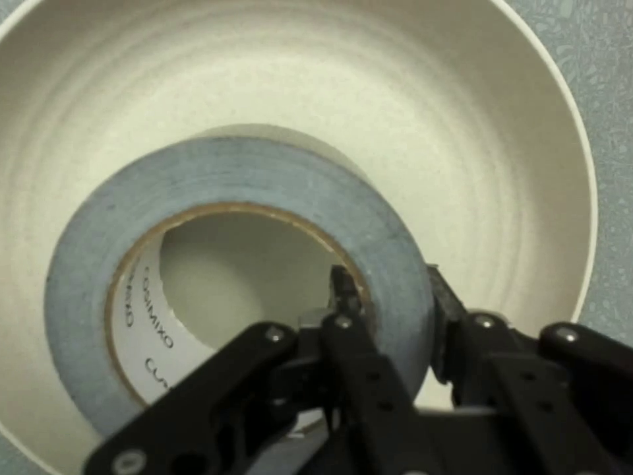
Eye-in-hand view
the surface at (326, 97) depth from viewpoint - 19.2 centimetres
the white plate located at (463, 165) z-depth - 20.8 centimetres
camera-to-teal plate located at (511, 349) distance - no teal plate visible
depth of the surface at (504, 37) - 16.6 centimetres
